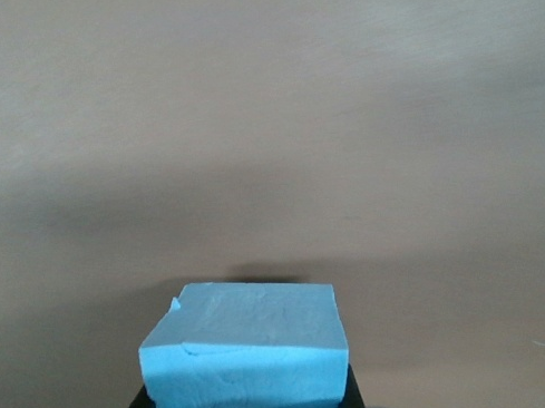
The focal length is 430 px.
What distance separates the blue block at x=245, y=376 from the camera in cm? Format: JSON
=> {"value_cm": 12.9}
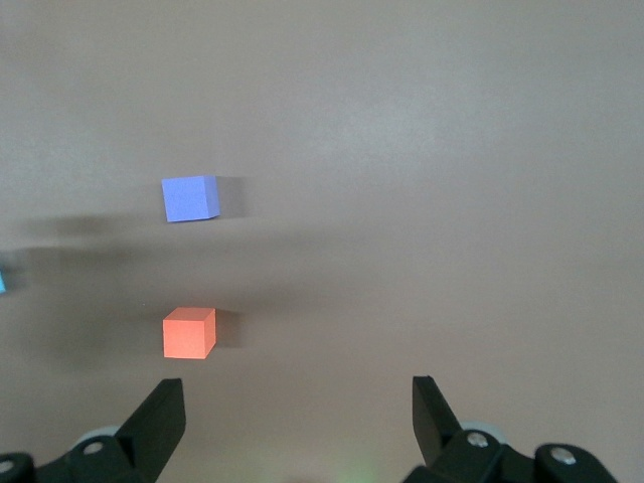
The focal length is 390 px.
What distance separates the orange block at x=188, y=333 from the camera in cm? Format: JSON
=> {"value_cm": 57.4}
